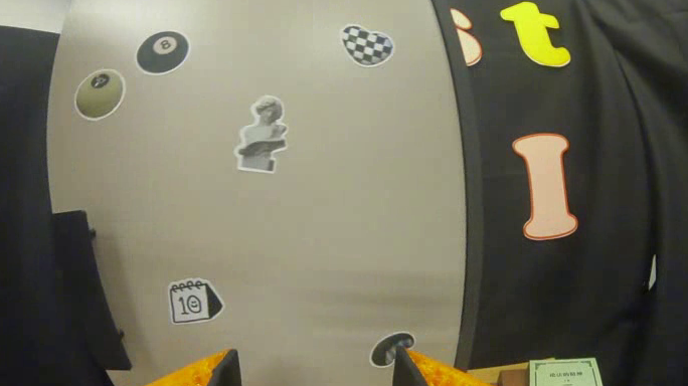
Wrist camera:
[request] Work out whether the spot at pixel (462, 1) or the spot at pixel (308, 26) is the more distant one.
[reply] the spot at pixel (462, 1)
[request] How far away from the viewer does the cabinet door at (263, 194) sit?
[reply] 9.6 inches
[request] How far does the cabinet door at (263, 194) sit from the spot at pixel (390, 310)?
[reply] 6.2 inches
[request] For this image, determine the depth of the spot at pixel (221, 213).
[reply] 9.5 inches
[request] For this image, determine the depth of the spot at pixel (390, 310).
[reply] 10.4 inches
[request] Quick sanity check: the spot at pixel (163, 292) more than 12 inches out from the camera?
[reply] no
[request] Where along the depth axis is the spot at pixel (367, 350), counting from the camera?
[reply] 10.3 inches
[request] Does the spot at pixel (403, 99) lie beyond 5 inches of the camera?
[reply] yes
